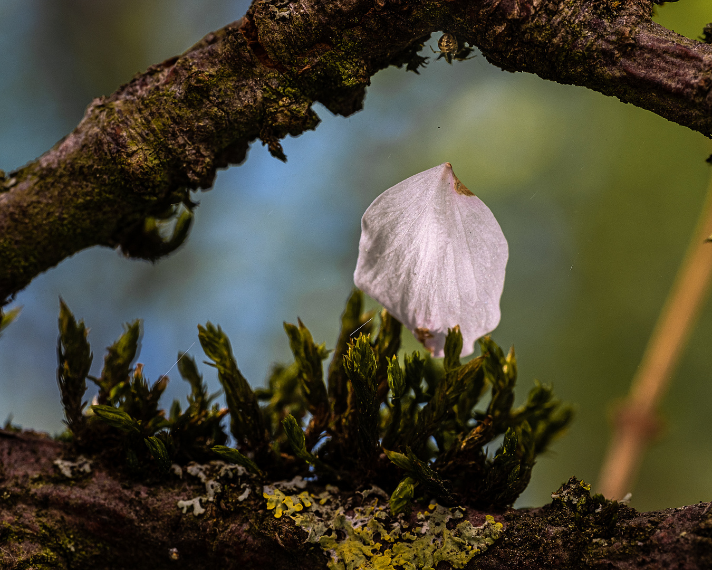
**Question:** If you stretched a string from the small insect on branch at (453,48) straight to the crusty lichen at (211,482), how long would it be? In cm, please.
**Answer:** 4.2

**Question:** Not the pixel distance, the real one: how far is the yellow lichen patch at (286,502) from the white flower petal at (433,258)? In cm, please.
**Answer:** 2.4

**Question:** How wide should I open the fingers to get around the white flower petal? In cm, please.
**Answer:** 1.2

